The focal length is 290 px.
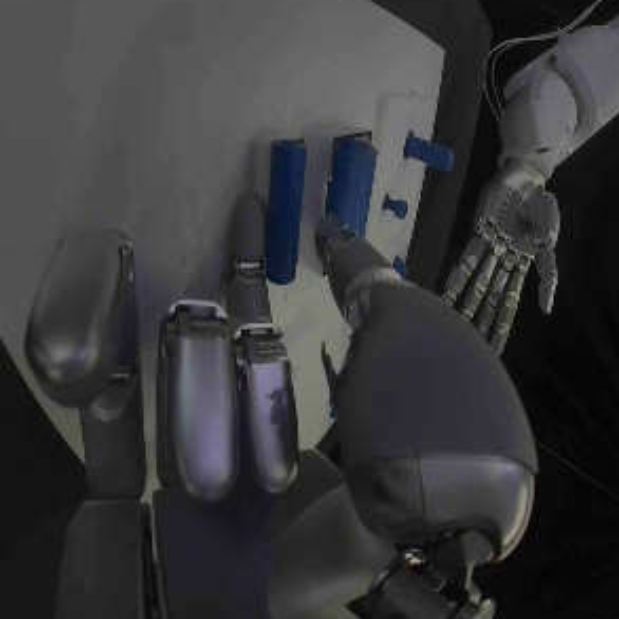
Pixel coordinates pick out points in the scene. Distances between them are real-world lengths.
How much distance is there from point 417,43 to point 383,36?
7.4 cm

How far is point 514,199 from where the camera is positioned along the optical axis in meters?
0.291

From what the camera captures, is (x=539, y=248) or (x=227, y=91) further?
(x=539, y=248)

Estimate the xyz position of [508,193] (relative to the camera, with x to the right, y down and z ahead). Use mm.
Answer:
(250, -112, 295)

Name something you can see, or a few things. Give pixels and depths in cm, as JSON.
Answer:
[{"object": "blue block", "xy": [353, 182], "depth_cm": 15.5}, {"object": "blue cylinder", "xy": [286, 205], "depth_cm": 13.3}]

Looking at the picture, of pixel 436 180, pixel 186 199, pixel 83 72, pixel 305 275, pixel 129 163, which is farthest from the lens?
pixel 436 180

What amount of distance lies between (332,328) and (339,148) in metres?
0.141

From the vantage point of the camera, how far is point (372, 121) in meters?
0.197

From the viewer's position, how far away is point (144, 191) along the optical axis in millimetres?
94

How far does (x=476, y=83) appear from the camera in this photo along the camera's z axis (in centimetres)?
45.1

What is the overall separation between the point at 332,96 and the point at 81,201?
14.4cm

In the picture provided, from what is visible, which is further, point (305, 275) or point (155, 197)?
point (305, 275)

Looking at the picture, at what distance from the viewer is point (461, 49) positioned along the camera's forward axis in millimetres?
323

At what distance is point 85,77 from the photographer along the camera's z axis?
0.061 m

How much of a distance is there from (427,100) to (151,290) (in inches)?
12.38

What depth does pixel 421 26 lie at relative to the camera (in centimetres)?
21.1

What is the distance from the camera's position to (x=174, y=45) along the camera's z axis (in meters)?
0.079

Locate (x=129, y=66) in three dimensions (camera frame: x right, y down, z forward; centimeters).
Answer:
(-6.1, -6.6, 7.1)
